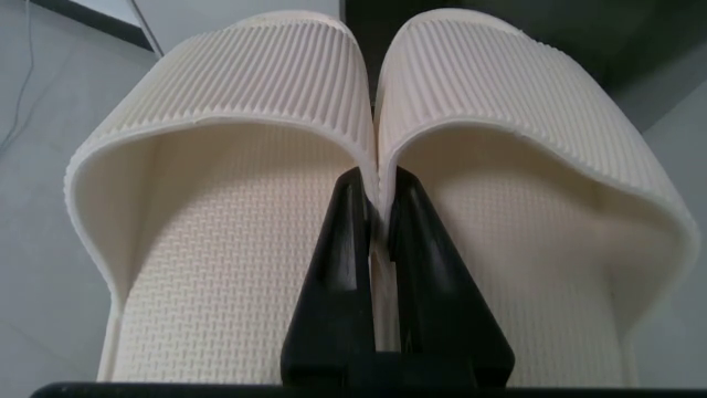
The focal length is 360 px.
point [128, 258] range from camera - 7.3in
distance between point [158, 212] and point [256, 174] - 2.5in
point [256, 174] minus point [117, 244] depth - 1.9in
